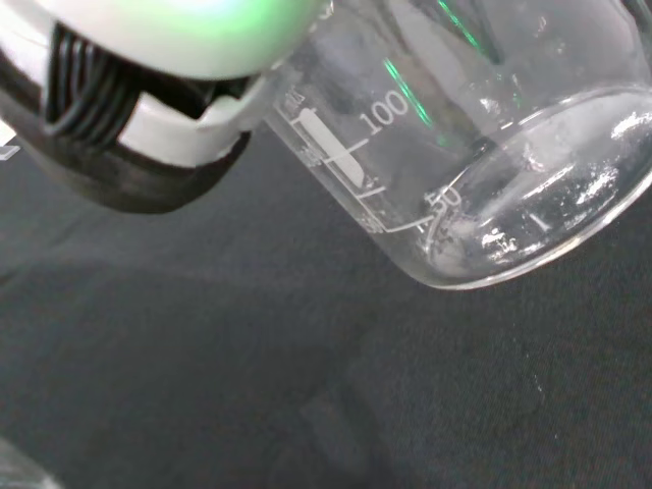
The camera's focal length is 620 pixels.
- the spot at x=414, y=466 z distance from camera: 188 mm
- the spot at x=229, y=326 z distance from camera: 268 mm
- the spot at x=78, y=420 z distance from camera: 261 mm
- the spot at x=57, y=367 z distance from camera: 295 mm
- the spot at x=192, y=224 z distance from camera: 345 mm
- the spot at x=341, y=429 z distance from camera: 207 mm
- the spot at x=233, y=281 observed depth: 291 mm
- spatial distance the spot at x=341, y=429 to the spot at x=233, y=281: 107 mm
